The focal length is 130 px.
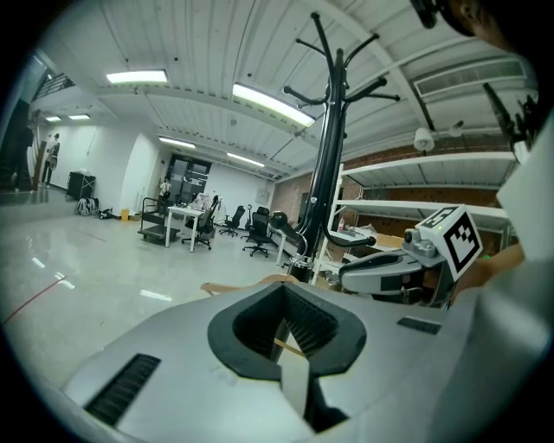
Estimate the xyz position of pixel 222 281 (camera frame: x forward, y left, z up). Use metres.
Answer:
(1.657, 0.783, -0.881)

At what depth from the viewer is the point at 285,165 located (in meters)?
4.472

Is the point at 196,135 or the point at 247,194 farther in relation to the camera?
the point at 247,194

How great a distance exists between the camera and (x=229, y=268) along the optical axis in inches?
81.94

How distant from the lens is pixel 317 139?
254.3cm

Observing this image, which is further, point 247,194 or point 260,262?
point 247,194

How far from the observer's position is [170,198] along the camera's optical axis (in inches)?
173.72

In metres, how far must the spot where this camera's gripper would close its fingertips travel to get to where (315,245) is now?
0.151

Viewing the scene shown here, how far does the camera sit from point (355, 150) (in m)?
2.098

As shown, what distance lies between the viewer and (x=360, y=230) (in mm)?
1476

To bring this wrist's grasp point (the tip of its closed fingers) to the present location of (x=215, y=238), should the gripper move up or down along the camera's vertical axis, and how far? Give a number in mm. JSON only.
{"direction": "down", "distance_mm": 497}

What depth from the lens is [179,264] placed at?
5.485ft

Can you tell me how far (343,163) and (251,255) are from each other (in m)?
2.904

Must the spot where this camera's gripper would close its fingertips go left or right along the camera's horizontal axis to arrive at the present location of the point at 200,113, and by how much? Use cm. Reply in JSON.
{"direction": "left", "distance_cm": 179.7}

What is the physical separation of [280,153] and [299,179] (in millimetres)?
1026

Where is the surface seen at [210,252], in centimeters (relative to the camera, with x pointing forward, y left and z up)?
(250.3, 141.2, -68.7)

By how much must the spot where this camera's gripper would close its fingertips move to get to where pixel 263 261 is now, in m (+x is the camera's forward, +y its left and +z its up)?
(2.656, 0.333, -0.877)

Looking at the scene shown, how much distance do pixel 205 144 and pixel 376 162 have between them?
4.480 meters

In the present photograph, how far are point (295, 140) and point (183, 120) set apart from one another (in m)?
2.986

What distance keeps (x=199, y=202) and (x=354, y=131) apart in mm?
3616

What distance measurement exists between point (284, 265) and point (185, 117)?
14.138 ft

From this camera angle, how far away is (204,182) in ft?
15.422

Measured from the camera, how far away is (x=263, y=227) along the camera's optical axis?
3400mm

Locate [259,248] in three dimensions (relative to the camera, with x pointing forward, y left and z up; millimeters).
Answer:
(3224, 484, -744)

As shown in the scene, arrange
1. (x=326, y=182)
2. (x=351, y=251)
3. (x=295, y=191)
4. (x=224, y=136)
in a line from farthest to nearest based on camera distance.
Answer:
(x=295, y=191)
(x=224, y=136)
(x=351, y=251)
(x=326, y=182)

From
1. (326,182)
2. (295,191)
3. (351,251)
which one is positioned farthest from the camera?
(295,191)

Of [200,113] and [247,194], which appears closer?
[200,113]
